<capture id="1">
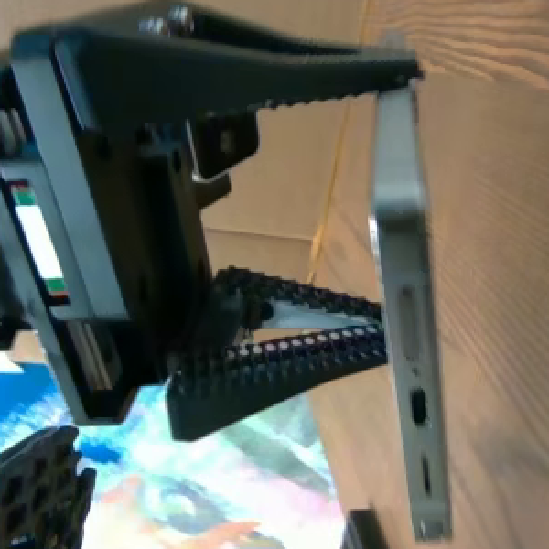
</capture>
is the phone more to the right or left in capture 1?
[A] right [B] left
[A] right
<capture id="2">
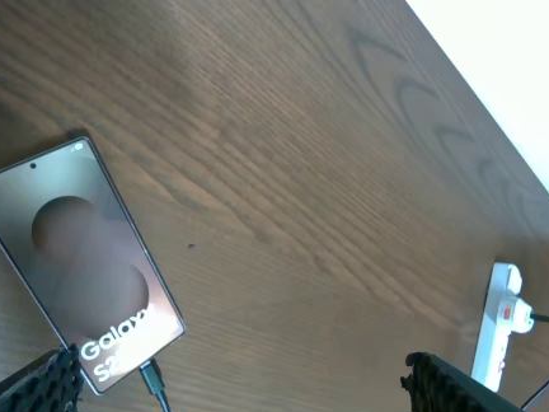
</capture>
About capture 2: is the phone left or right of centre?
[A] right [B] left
[B] left
